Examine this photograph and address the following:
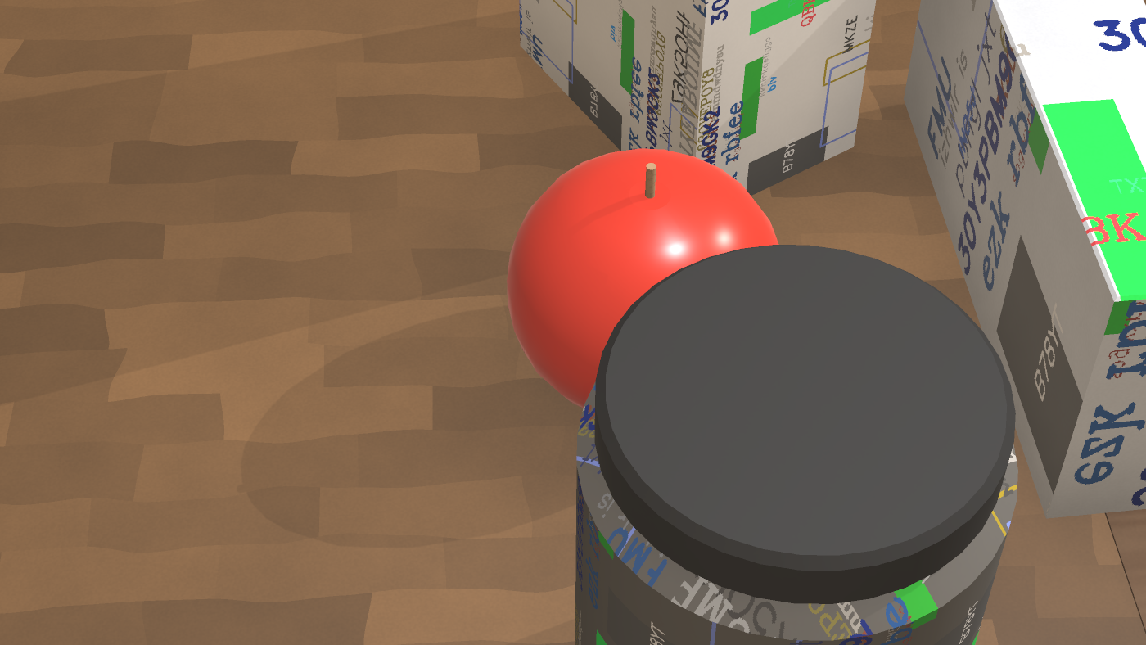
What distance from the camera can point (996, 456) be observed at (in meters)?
0.38

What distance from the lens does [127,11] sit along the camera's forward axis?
0.66 meters

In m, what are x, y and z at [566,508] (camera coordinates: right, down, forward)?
(-0.002, 0.049, 0.524)

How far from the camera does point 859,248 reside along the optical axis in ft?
1.93

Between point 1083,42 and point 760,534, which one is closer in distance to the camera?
point 760,534

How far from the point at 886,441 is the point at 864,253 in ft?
0.70

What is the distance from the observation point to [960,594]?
1.249ft

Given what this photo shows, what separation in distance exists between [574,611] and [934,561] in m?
0.15

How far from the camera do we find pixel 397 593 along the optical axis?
1.662 ft

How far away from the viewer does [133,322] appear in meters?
0.57

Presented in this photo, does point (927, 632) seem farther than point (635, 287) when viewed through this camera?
No

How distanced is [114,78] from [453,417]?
0.18 metres

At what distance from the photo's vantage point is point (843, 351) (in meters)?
0.39

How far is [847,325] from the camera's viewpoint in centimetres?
39.8

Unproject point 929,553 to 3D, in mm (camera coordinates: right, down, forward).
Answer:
(66, 43, 367)

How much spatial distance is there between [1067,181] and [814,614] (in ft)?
0.53

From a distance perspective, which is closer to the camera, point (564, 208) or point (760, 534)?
point (760, 534)

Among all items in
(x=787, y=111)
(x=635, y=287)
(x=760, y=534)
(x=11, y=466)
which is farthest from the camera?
(x=787, y=111)

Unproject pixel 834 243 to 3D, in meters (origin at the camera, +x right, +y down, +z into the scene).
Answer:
(0.078, -0.024, 0.589)

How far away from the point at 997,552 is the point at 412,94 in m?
0.30

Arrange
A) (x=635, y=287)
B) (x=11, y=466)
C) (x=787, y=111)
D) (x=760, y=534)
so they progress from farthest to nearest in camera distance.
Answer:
(x=787, y=111), (x=11, y=466), (x=635, y=287), (x=760, y=534)

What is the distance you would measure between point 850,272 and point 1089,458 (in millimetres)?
129

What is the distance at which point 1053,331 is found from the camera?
0.50 m
